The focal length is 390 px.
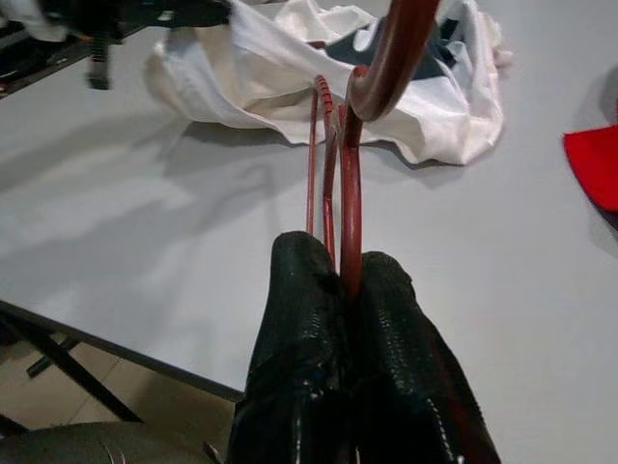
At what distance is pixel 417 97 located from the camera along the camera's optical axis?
1.056 ft

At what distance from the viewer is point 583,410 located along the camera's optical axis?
0.490ft

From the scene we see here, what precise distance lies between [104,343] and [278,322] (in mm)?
200

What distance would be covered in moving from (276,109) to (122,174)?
0.15 meters

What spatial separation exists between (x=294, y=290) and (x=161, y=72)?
0.28m

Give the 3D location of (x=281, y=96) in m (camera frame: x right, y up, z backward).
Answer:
(-0.021, 0.109, -0.320)

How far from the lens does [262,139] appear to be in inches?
13.61

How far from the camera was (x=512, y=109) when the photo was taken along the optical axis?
31.9cm

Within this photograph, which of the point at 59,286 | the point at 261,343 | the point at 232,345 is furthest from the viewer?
the point at 59,286

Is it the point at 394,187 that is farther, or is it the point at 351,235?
the point at 394,187

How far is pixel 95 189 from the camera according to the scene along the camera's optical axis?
341 millimetres

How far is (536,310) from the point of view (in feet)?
0.60

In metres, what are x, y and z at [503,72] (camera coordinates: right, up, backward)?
(0.187, 0.150, -0.371)

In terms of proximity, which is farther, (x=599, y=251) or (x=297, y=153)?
(x=297, y=153)

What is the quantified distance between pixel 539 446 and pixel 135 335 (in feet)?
0.65

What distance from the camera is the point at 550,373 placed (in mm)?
161

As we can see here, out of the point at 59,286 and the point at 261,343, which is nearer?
the point at 261,343

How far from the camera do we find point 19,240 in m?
0.31

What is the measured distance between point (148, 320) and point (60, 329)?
6.4 centimetres

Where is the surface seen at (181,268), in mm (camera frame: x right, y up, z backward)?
(-80, -25, -250)

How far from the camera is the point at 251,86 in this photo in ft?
0.98

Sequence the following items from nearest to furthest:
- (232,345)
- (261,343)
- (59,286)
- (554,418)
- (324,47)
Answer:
1. (261,343)
2. (554,418)
3. (232,345)
4. (59,286)
5. (324,47)

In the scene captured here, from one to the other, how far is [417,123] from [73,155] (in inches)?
13.25
